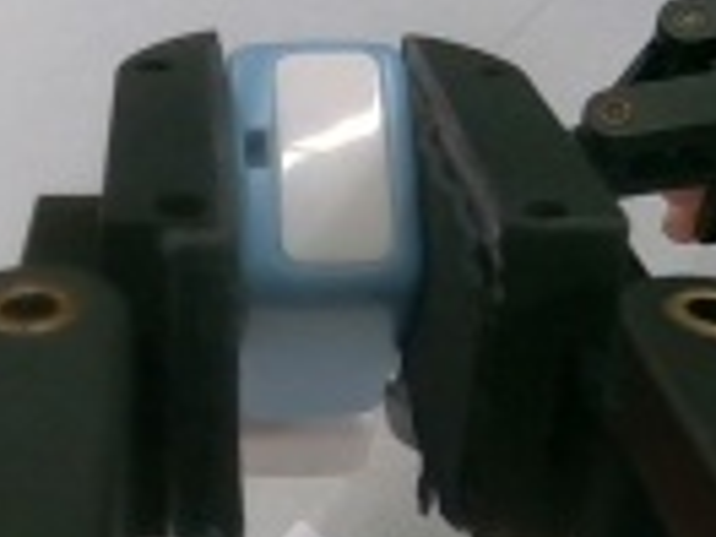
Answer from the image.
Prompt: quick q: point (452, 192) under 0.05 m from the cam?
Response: No

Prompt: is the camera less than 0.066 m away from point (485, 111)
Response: No

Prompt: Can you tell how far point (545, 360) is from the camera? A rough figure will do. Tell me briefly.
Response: 0.09 m from the camera.

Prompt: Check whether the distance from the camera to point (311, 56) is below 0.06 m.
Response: No

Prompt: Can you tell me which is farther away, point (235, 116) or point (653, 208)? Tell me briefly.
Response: Point (653, 208).

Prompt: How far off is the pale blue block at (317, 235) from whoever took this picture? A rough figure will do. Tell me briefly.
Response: Approximately 0.10 m.

